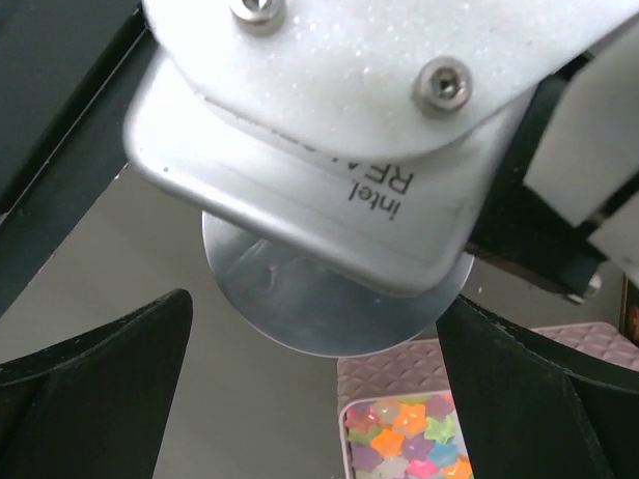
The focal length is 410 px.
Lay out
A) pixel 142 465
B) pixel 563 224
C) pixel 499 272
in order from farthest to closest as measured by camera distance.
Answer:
pixel 499 272 > pixel 142 465 > pixel 563 224

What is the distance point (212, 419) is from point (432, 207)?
0.914ft

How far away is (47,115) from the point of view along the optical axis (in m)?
0.22

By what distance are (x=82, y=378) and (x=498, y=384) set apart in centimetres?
9.3

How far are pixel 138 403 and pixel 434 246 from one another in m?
0.10

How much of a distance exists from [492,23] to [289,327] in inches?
4.27

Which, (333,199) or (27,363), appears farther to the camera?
(27,363)

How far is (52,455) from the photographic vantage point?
7.2cm

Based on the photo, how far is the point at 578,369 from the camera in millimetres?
79

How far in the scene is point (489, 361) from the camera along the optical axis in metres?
0.10

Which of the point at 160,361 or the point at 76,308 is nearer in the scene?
the point at 160,361

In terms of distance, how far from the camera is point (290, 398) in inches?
10.47

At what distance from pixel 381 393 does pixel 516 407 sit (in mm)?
124

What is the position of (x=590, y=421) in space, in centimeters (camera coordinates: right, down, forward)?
(4.4, 2.9, 6.4)

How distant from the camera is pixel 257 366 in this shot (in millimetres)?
260

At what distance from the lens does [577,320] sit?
23.9 cm

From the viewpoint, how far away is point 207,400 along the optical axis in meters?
0.27

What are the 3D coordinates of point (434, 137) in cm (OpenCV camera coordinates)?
(1.1, -0.9, 3.8)

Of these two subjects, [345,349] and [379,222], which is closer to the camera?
[379,222]

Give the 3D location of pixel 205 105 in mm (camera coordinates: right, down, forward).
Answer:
(-12, -14, 42)

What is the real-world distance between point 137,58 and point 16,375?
0.20 metres

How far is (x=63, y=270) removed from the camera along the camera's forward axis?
246 mm

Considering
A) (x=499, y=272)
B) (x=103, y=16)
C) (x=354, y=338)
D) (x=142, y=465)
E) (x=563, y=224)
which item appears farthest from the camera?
(x=499, y=272)
